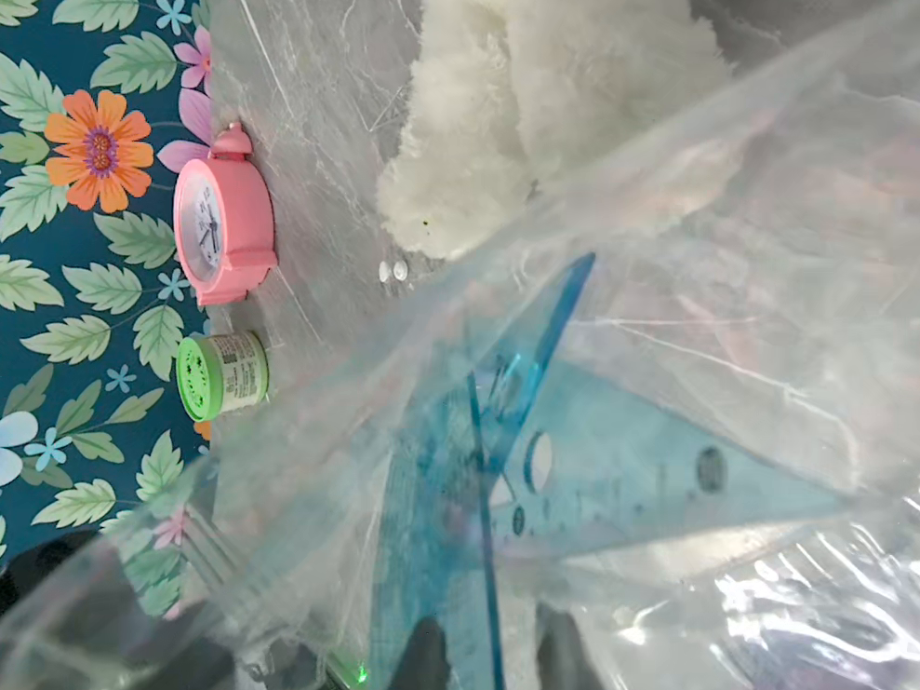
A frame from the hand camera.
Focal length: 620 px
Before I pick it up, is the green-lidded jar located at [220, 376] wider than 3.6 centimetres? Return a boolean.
true
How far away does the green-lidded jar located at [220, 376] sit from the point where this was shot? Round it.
52 centimetres
